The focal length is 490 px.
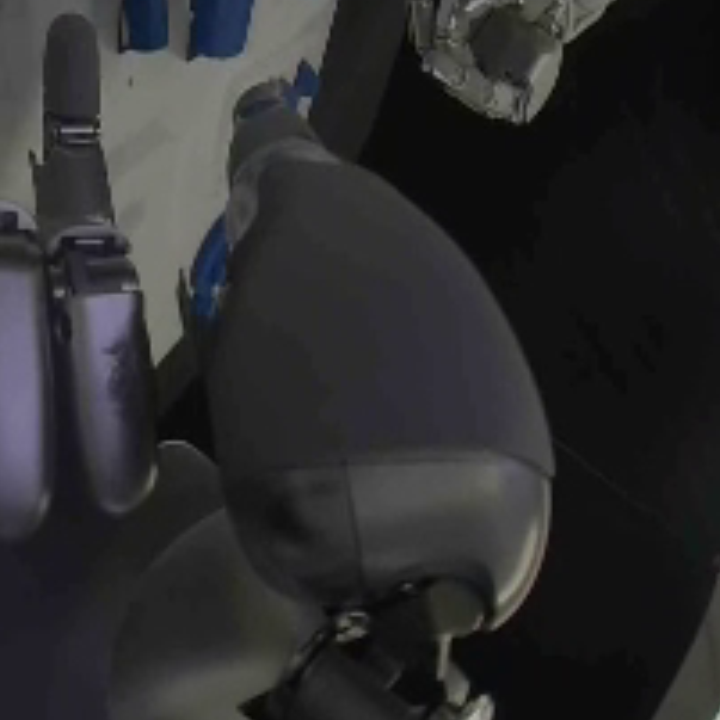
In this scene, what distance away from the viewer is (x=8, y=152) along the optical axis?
12.3 cm

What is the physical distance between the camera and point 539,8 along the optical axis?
1.155 feet

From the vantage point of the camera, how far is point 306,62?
1.066 ft

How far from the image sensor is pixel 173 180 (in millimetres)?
247

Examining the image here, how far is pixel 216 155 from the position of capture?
28.2cm

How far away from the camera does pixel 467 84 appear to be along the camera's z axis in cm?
34.3

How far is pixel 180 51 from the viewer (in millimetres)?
165

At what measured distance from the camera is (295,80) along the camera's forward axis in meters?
0.320

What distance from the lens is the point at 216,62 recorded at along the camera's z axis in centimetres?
22.4
